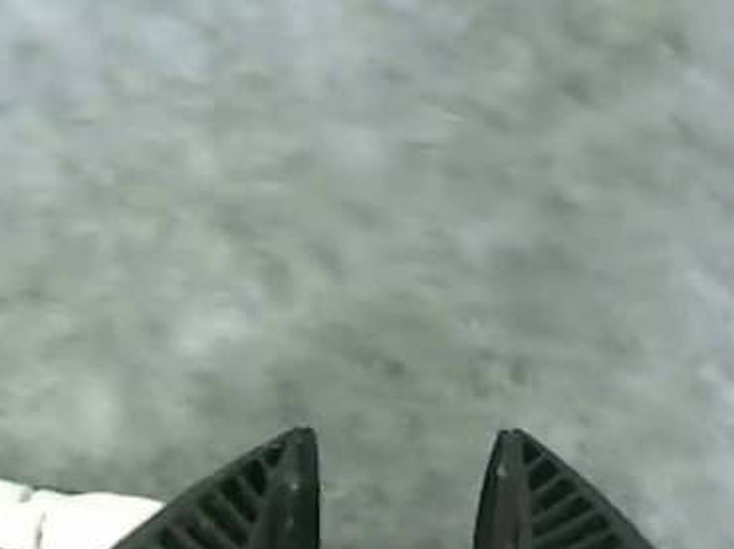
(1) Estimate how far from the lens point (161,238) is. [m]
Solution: It's 0.135 metres away.
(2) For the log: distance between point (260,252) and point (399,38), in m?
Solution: About 0.041 metres apart.
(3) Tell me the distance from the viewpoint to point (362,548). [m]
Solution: I'd estimate 0.134 metres.
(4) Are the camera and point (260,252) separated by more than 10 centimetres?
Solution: Yes.
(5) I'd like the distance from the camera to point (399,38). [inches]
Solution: It's roughly 5.7 inches from the lens.
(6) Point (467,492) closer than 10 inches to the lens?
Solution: Yes.
